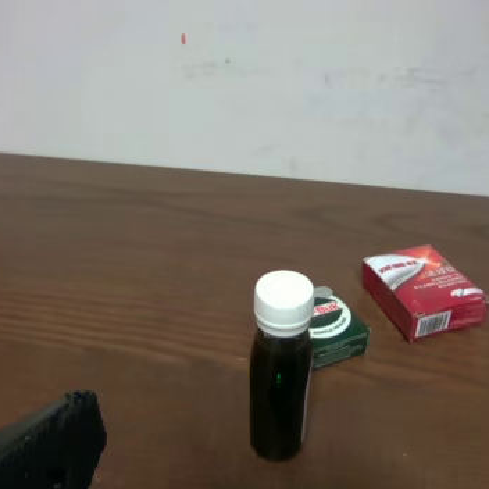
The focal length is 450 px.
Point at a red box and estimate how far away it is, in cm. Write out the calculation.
Position in the image: (431, 299)
Edges: (378, 302), (468, 279)
Apparent size = sqrt((468 - 378)**2 + (302 - 279)**2) = 93 px
Real size ~ 7.6 cm
Depth = focal length * real size / apparent size = 450 * 7.6 / 93 = 36.8 cm
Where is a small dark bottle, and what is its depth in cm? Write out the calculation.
Position in the image: (282, 293)
Edges: (250, 364), (310, 366)
Apparent size = sqrt((310 - 250)**2 + (366 - 364)**2) = 60 px
Real size ~ 3.0 cm
Depth = focal length * real size / apparent size = 450 * 3.0 / 60 = 22.5 cm
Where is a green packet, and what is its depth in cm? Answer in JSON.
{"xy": [338, 331], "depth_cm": 32.4}
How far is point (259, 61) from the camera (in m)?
0.54
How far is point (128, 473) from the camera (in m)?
0.25
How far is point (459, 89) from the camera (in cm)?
53.5
